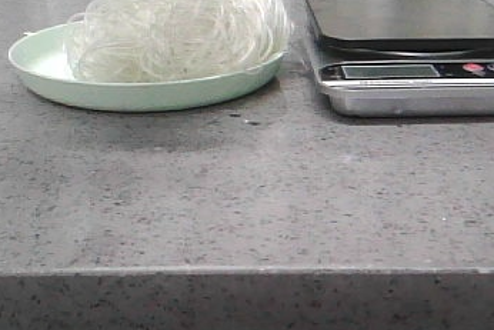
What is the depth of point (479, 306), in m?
0.266
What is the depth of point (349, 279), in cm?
26.1
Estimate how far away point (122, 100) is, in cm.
39.4
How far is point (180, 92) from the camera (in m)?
0.398
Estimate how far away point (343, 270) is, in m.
0.260
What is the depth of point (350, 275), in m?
0.260
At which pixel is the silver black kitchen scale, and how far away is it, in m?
(423, 55), 0.432 m
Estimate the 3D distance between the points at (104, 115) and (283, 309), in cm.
18.8
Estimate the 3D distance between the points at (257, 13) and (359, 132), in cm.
11.0
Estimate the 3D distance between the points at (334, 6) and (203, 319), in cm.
72.5
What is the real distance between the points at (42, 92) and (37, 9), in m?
0.591
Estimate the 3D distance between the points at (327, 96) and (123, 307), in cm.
17.9
